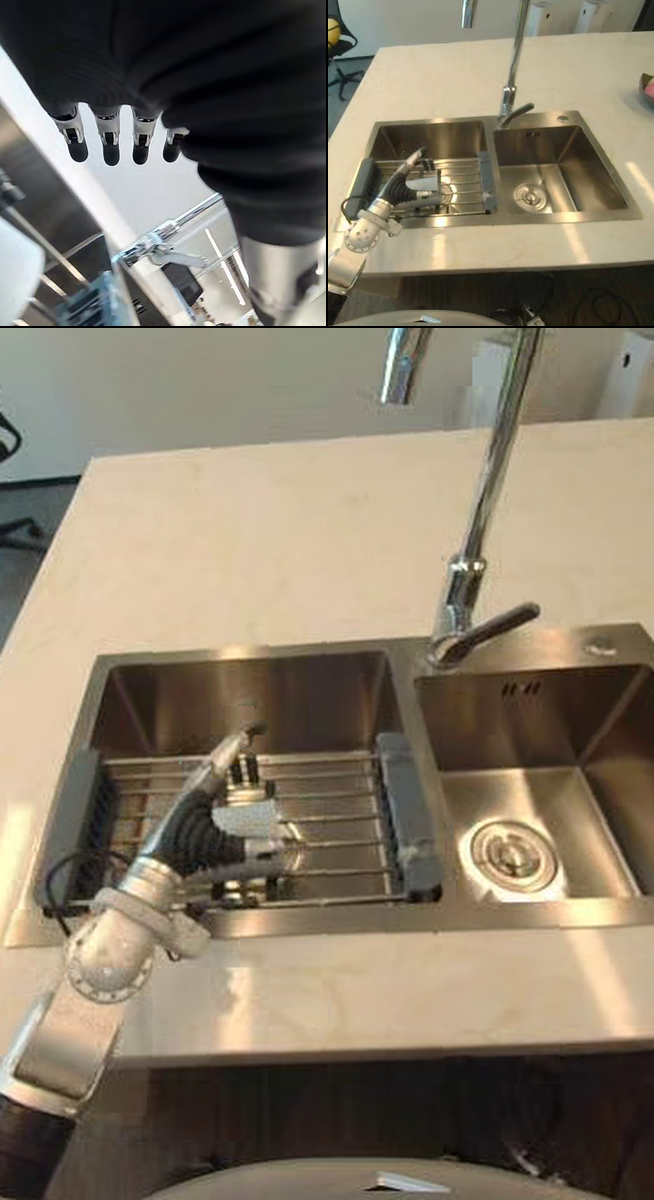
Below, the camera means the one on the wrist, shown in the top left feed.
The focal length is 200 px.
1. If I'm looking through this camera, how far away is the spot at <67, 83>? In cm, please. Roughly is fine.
7 centimeters.
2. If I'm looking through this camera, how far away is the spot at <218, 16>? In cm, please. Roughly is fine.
5 centimeters.
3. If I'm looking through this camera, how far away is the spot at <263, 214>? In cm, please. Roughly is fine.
7 centimeters.
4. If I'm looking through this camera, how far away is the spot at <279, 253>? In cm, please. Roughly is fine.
8 centimeters.
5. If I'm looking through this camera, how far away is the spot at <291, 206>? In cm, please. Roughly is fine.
7 centimeters.
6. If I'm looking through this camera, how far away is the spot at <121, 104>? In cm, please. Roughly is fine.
8 centimeters.
